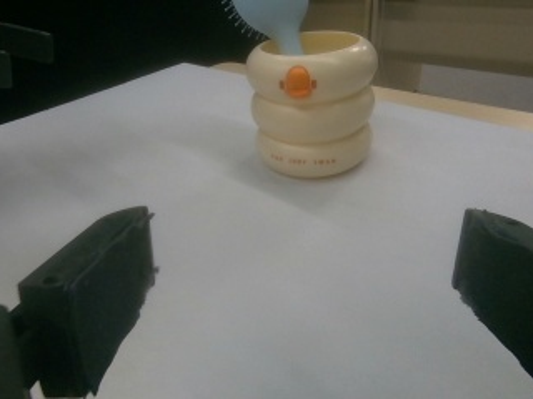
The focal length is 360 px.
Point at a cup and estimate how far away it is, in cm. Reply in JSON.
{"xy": [312, 97], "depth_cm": 25.6}
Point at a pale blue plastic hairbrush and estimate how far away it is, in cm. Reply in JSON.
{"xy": [273, 17], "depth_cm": 28.0}
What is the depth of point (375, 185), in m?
0.29
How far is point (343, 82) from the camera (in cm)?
25.7
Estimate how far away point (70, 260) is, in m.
0.07
